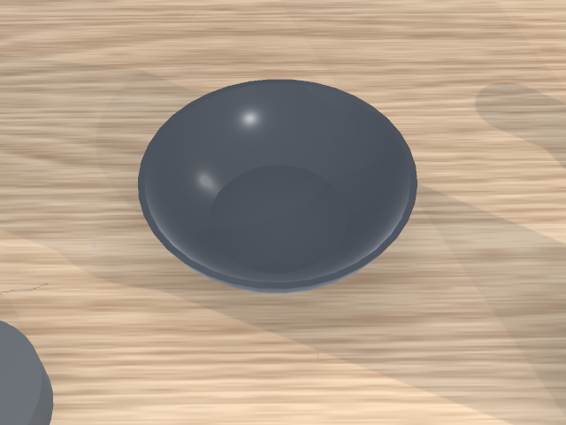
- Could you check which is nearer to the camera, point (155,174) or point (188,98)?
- Point (155,174).
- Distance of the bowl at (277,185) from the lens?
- Approximately 38.1cm.
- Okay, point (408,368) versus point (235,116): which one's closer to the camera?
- Point (408,368).
